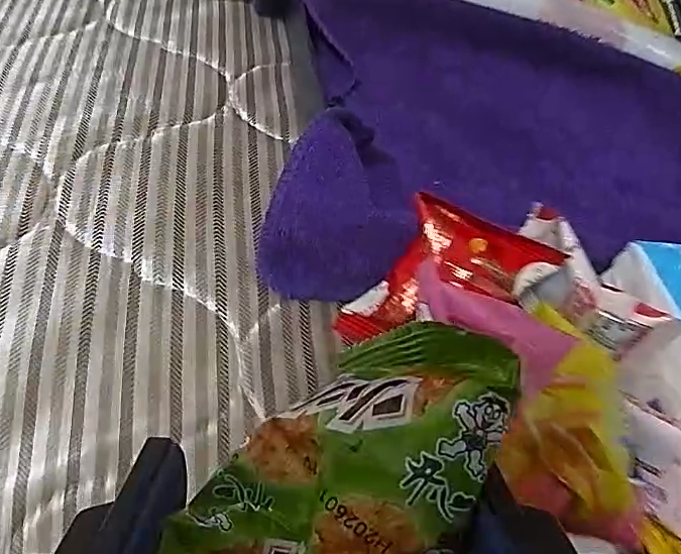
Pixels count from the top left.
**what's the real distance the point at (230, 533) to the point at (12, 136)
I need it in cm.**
Somewhere around 21.8 cm.

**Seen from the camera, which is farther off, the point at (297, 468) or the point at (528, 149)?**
The point at (528, 149) is more distant.

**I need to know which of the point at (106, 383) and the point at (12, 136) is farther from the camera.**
The point at (12, 136) sits farther back.

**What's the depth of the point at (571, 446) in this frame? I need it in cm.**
Around 16.1 cm.

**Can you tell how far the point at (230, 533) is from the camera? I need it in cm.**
It's about 9.8 cm away.

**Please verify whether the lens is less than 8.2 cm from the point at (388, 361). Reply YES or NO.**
NO

